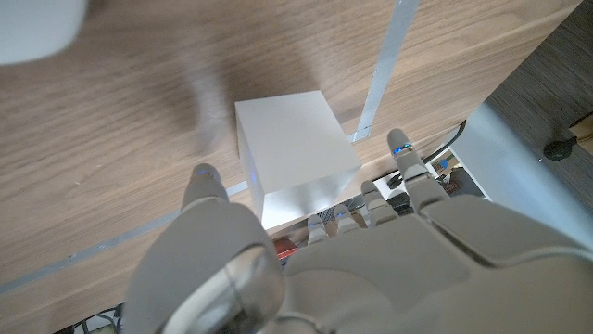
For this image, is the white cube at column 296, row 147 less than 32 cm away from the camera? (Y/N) Y
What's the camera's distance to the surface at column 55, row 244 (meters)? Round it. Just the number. 0.19
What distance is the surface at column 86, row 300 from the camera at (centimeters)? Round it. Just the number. 35
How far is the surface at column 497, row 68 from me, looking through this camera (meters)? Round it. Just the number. 0.24
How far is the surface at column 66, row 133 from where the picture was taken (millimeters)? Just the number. 110
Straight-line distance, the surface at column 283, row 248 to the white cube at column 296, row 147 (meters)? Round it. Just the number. 0.76
